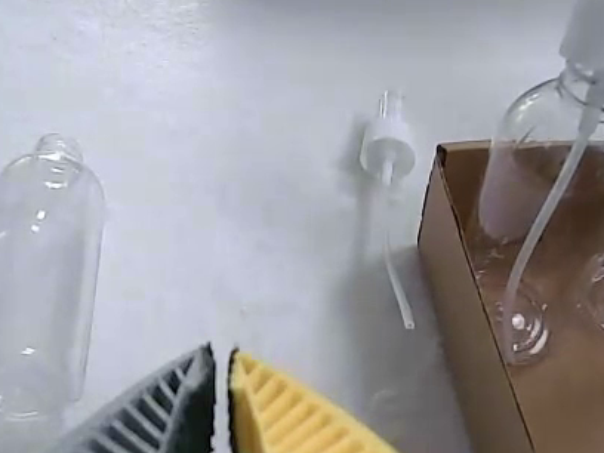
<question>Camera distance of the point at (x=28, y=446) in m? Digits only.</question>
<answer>0.208</answer>
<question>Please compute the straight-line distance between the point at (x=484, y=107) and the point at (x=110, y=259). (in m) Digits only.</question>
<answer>0.193</answer>
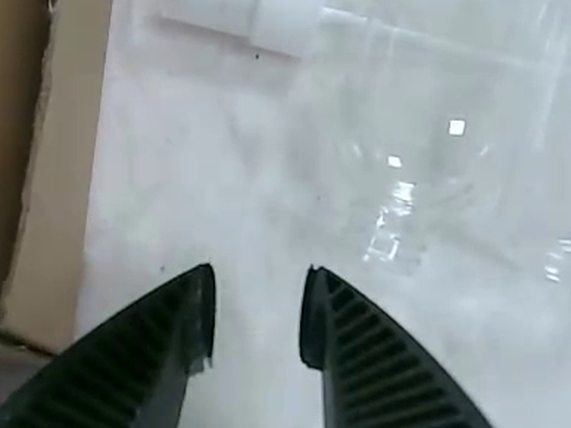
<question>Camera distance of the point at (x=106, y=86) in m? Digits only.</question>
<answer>0.185</answer>
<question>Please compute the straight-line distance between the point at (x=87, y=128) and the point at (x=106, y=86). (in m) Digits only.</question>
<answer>0.021</answer>
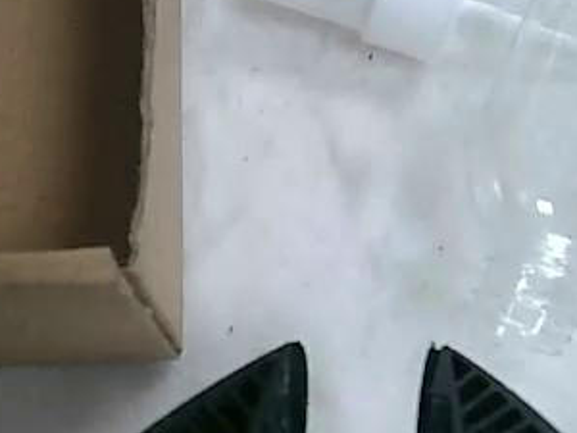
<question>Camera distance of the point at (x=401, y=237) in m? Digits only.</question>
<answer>0.175</answer>
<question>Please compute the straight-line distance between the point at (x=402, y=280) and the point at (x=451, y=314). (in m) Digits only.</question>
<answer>0.012</answer>
